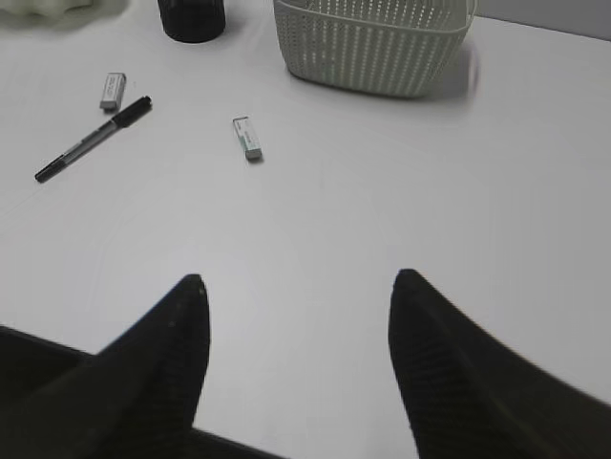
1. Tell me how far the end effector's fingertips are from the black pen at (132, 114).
About 419 millimetres straight-line.
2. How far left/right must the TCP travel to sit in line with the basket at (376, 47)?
It's 81 millimetres right.
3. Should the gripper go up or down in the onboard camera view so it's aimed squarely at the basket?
The answer is up.
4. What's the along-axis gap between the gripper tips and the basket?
394 millimetres more.
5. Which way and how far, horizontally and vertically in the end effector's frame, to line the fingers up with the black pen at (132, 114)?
Go 167 millimetres left and 35 millimetres down.
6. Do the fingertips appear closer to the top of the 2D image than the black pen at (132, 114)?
No.
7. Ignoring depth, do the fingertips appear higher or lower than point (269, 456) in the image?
The fingertips are higher in the image.
